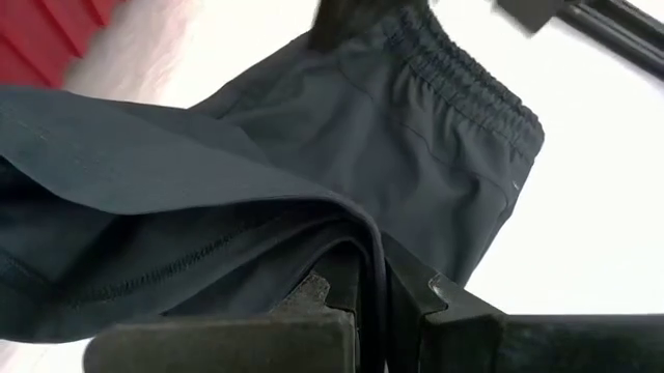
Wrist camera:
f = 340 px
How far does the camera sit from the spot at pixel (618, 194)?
38.1 centimeters, roughly.
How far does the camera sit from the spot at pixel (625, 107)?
42.2 centimeters, roughly.
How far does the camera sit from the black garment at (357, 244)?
9.4 centimeters, roughly.
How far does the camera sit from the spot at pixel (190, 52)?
29.3 centimeters, roughly.
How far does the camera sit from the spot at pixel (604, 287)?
34.1 centimeters, roughly.
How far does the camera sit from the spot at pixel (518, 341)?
3.5 centimeters, roughly.
